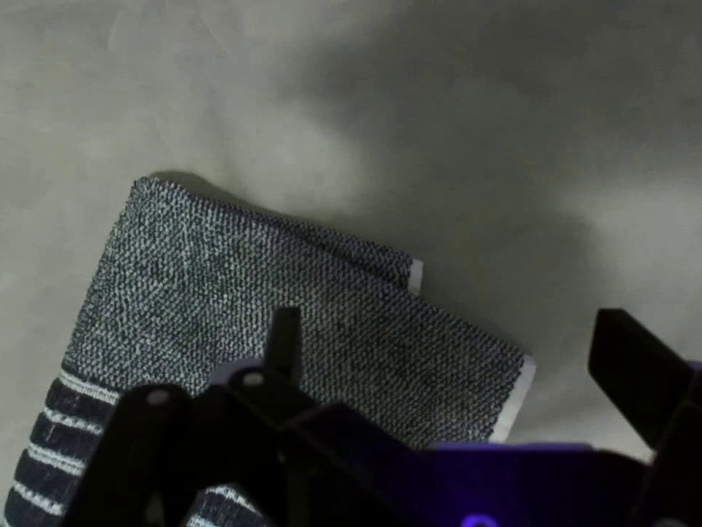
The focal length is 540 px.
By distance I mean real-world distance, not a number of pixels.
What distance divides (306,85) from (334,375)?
18.0cm

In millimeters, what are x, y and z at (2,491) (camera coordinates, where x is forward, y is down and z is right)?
(315, 134, -205)

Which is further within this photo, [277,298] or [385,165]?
[385,165]

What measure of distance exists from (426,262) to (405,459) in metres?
0.231

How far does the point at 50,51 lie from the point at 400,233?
0.855 ft

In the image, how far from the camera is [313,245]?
28.7 cm

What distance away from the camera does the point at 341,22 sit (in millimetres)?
339

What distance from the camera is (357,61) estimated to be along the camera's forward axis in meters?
0.334

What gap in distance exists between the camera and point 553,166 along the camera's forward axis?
31.5 centimetres

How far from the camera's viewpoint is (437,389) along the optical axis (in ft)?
0.934

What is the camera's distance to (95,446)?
0.278 m

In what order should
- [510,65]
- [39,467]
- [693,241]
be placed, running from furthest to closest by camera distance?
[510,65]
[693,241]
[39,467]

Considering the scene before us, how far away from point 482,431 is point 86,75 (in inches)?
12.86

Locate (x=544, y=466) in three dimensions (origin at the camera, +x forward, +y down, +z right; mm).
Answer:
(92, 35, 33)

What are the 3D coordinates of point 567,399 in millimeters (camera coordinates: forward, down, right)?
(295, 75, 119)

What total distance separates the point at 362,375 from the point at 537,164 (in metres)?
0.160

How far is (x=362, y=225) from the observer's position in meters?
0.319

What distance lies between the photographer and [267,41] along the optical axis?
0.341m

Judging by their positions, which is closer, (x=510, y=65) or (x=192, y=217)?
(x=192, y=217)

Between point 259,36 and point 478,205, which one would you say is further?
point 259,36

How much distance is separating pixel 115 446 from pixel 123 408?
0.012 meters

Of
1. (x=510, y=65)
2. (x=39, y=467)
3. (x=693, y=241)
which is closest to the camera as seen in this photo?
(x=39, y=467)

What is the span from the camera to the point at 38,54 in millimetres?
356
